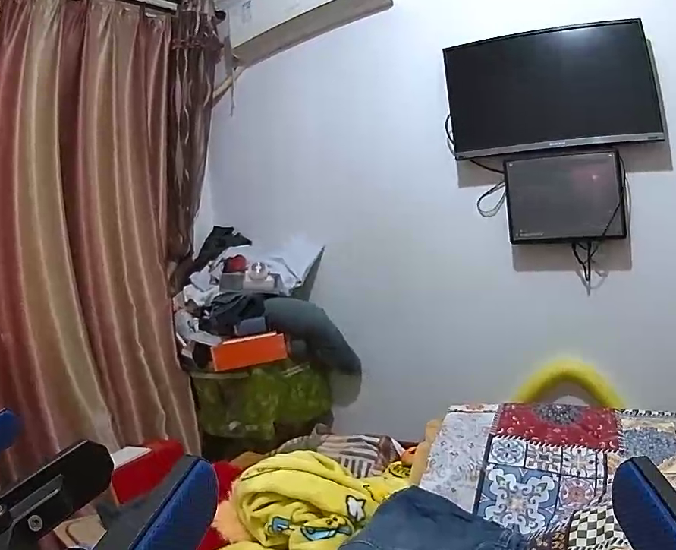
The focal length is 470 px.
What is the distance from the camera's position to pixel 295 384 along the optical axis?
1790mm

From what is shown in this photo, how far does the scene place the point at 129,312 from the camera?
1.78 meters

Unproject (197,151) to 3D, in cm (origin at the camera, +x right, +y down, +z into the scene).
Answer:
(-70.8, -61.9, 221.4)

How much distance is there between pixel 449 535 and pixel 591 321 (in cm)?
114.0

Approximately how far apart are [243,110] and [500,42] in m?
1.27

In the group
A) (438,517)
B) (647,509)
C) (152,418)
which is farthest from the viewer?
(152,418)

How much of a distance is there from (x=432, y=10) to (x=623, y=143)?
90.1 cm

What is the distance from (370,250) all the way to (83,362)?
121.8 cm

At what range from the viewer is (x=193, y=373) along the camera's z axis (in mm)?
1798

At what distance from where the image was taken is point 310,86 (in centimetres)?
196.6

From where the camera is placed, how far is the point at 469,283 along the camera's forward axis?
1641mm

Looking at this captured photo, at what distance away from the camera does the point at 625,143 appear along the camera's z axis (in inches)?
49.03

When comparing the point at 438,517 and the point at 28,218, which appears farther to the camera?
the point at 28,218

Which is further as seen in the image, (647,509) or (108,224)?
(108,224)

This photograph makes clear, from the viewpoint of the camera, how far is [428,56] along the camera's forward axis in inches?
64.86

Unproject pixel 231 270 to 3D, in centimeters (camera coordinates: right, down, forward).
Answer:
(-44.1, -2.6, 189.6)

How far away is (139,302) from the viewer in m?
1.82

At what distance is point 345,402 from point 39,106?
1845 mm

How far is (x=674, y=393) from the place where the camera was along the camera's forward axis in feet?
4.06

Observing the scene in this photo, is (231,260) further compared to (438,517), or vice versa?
(231,260)

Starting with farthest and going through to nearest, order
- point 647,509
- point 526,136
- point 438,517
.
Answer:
point 526,136, point 438,517, point 647,509

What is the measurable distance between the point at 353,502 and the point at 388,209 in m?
1.30

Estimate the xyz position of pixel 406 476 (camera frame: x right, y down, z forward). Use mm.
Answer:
(115, 356, 770)
